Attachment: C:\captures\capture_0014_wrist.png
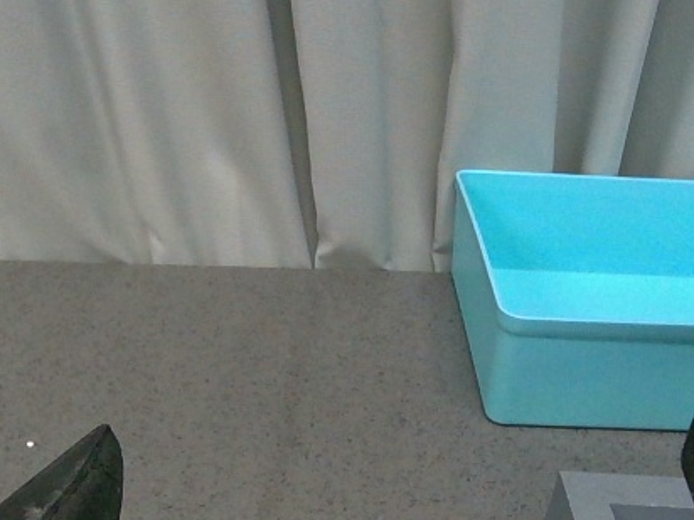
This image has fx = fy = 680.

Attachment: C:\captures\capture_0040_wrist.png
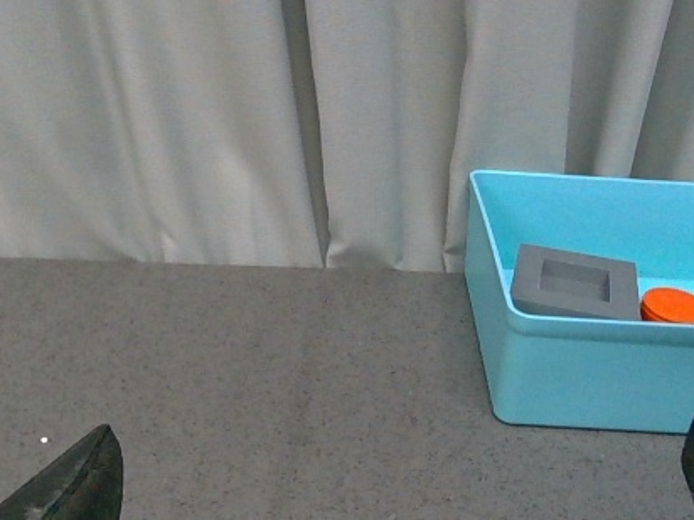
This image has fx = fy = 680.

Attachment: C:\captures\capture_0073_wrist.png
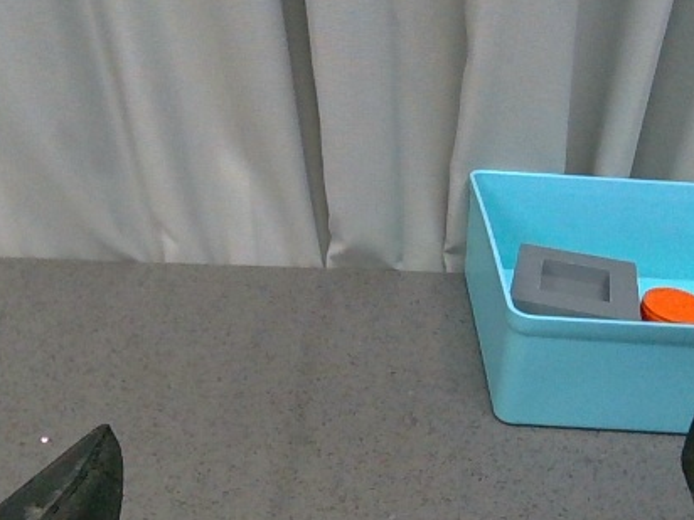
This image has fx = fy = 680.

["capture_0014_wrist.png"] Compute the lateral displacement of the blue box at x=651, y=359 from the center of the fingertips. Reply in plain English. Roughly 199 millimetres right.
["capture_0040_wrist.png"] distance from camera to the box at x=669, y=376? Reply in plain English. 446 millimetres, roughly.
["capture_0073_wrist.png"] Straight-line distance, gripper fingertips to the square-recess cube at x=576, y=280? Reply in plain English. That's about 447 millimetres.
